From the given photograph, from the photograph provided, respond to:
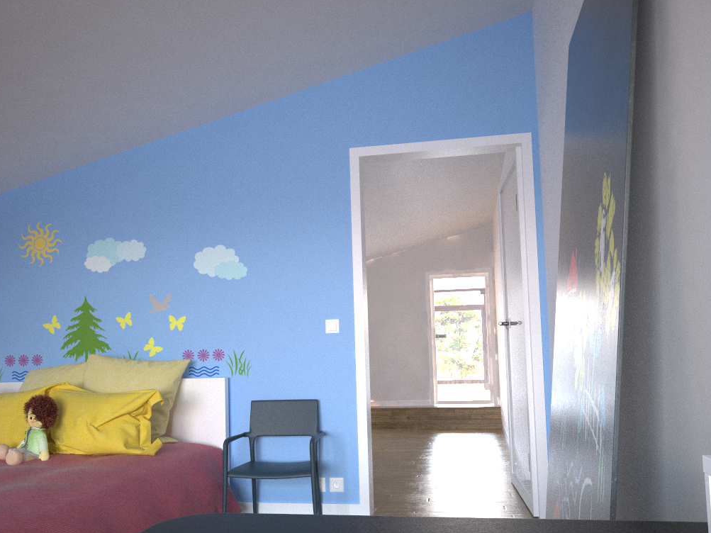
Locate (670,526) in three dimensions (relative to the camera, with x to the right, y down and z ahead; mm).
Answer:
(355, 292, 691)

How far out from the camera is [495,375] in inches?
382

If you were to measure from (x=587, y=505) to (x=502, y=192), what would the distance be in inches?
125

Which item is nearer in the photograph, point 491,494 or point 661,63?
point 661,63

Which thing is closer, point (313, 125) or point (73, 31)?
point (73, 31)

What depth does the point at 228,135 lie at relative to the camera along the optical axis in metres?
3.89

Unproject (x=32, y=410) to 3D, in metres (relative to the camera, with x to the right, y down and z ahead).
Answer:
(-1.55, 0.69, 2.98)

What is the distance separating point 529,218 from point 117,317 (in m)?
2.54

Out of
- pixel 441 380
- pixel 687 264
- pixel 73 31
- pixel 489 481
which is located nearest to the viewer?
pixel 687 264

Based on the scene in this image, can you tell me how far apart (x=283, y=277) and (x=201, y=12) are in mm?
1492

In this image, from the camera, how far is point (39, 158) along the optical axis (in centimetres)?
379

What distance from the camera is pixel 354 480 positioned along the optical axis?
3.50 meters

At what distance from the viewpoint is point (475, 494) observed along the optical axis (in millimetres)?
3940

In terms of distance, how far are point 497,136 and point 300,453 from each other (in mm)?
2130

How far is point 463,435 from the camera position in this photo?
8.41 meters

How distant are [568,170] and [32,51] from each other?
7.62ft

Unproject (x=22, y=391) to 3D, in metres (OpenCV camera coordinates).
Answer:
(-1.78, 0.67, 3.32)

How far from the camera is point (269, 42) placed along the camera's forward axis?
3239mm

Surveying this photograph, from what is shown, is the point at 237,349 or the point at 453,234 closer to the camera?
the point at 237,349

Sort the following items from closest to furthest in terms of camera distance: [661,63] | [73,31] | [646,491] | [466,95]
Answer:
[661,63] → [646,491] → [73,31] → [466,95]

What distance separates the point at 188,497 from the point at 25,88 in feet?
6.92

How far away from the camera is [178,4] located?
2763 millimetres

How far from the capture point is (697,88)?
1157mm
